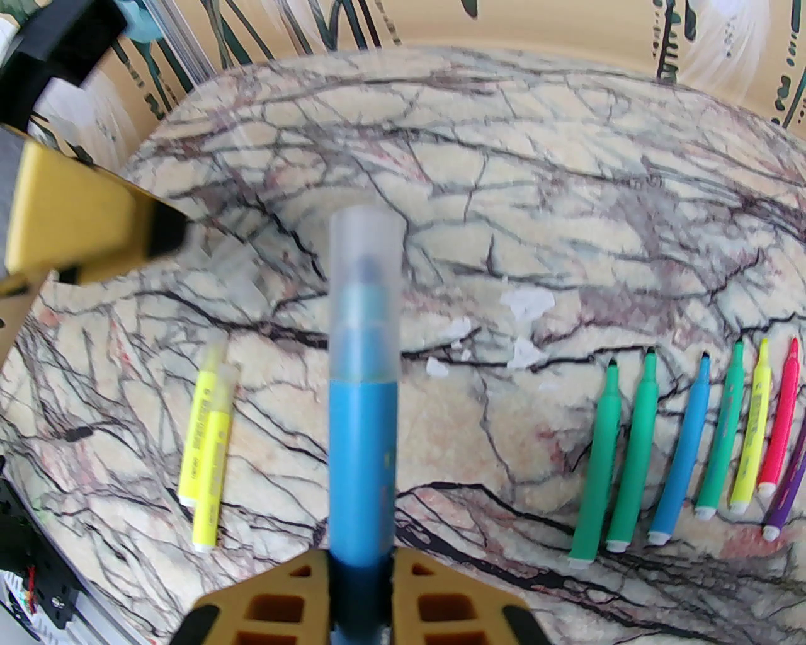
Query: open gripper how much for the pen cap at <365, 234>?
Result: 0.015m.
Query: What's the straight distance from the pen cap at <365, 234> over to the green pen at <608, 410>?
Result: 0.188m.
Query: Who's closer to the camera, the pen cap at <365, 234> or the blue pen at <667, 514>?
Result: The pen cap.
